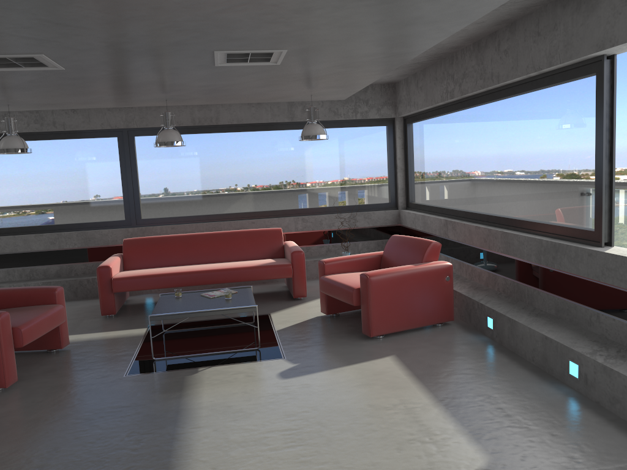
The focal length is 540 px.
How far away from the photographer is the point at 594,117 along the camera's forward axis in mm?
4407

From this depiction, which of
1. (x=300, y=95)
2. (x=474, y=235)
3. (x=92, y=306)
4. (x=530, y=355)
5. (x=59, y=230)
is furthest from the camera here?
(x=59, y=230)

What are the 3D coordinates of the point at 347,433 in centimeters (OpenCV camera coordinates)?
(22, 129, 351)

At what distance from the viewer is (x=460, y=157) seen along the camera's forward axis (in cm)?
695

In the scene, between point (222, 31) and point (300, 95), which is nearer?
point (222, 31)

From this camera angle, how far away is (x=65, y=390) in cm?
449

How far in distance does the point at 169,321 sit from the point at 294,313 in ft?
4.88

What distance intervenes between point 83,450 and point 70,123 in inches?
227

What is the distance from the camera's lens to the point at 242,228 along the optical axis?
8520mm

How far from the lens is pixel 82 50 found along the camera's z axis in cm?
389

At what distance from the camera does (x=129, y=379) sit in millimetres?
4671

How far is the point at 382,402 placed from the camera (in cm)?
395

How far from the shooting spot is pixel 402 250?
608 centimetres

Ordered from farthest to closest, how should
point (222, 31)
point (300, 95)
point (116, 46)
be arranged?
1. point (300, 95)
2. point (116, 46)
3. point (222, 31)

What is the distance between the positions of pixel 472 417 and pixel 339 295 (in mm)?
2244

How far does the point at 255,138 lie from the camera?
855 centimetres

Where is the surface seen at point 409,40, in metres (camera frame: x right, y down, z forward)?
(0.74, -1.48, 4.14)

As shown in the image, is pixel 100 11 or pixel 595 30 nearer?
pixel 100 11

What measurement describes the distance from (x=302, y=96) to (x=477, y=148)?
2.29m

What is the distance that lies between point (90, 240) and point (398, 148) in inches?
197

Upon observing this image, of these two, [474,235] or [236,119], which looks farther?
[236,119]

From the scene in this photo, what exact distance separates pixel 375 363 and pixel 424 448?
1.45 metres

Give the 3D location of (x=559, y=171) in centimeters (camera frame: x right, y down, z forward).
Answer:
(223, -58, 493)
